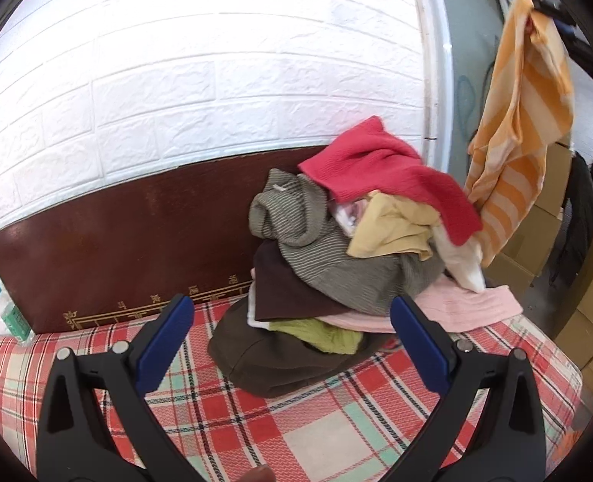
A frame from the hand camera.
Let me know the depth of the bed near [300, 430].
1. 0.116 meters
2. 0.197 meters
2. 0.197 meters
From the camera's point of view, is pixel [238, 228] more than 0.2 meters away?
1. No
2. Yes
2. Yes
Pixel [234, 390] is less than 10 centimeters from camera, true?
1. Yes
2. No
2. No
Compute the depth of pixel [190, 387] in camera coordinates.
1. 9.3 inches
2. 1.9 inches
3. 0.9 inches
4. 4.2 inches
1. 9.3 inches
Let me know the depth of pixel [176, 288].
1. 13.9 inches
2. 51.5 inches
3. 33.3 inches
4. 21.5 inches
1. 13.9 inches
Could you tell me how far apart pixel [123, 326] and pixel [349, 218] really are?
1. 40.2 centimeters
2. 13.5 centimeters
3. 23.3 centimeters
1. 40.2 centimeters
